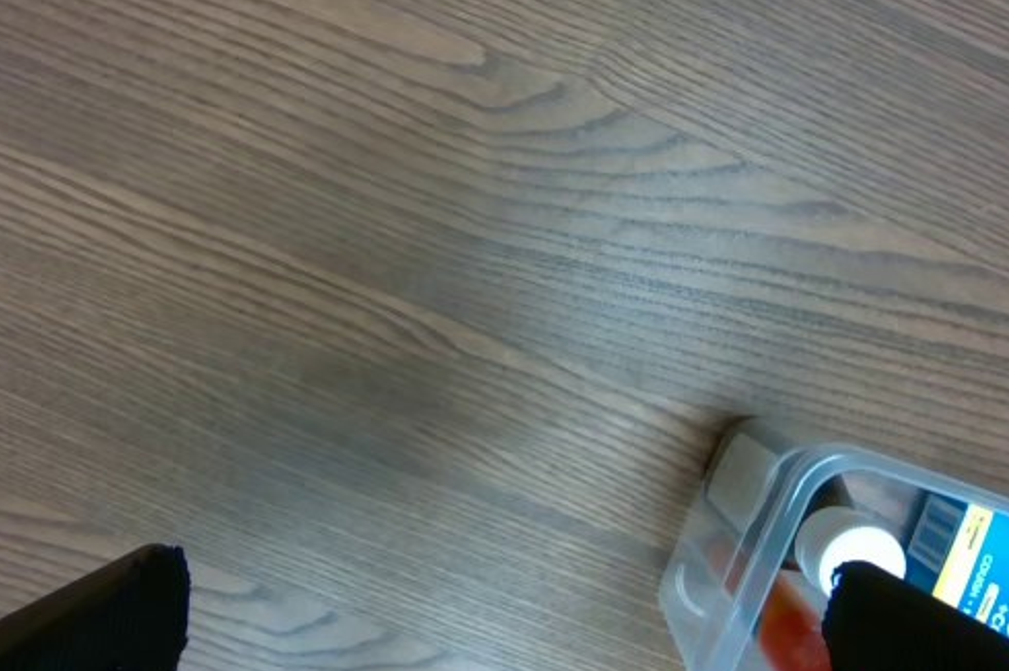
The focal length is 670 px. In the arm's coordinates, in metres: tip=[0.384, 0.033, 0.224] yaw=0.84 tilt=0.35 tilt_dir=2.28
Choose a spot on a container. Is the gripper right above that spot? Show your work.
Container: pixel (771, 470)
Where the gripper would land: (481, 364)
Offset right in the image ≈ 0.112 m
Offset up in the image ≈ -0.031 m
Image right, in the arm's axes = (cos(yaw), sin(yaw)) = (cos(0.84), sin(0.84)) = (0.667, 0.745)
Image up, in the arm's axes = (-sin(yaw), cos(yaw)) = (-0.745, 0.667)
Move = offset right * image right + offset up * image up = 0.112 * (0.667, 0.745) + (-0.031) * (-0.745, 0.667) = (0.098, 0.063) m
Target = tip + move = (0.384, 0.033) + (0.098, 0.063) = (0.482, 0.096) m
Length of the move = sqrt(0.098^2 + 0.063^2) = 0.117 m
Lined up (within 0.02 m)? 0.117 >= 0.02, so no
